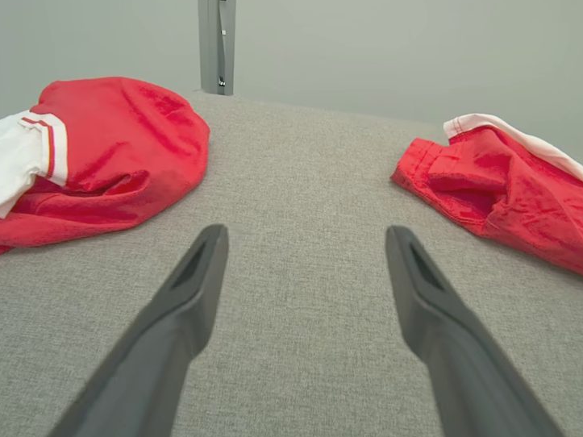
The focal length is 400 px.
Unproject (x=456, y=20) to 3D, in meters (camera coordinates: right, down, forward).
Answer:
(0.282, -0.338, 0.662)

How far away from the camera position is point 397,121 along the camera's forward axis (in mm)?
475

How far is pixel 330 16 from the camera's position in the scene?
0.675 m

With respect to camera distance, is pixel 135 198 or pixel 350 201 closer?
pixel 135 198

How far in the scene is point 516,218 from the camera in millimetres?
271

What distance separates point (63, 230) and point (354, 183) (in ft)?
0.718

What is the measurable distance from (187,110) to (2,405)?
0.828 feet

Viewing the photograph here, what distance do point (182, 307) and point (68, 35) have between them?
2.697 ft

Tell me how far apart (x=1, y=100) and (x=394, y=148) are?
0.830 meters

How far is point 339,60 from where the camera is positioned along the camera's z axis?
71.8 cm

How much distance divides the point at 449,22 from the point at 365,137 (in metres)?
0.400

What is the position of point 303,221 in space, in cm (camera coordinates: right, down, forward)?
(0.9, 0.2, 29.0)

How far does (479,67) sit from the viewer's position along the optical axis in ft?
2.310

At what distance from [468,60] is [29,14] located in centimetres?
79.4

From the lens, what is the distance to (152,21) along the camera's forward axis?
2.259 ft

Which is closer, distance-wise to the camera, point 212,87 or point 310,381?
point 310,381

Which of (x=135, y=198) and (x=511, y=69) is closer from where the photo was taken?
(x=135, y=198)

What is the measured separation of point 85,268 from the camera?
0.244 meters

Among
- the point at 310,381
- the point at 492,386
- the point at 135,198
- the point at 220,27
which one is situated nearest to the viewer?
the point at 492,386

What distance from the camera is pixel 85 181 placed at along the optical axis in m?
0.268

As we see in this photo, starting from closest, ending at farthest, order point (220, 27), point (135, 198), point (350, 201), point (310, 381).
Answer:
1. point (310, 381)
2. point (135, 198)
3. point (350, 201)
4. point (220, 27)

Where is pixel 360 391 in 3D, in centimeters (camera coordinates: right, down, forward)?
(3.7, 9.2, 20.8)

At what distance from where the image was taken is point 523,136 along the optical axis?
354 mm
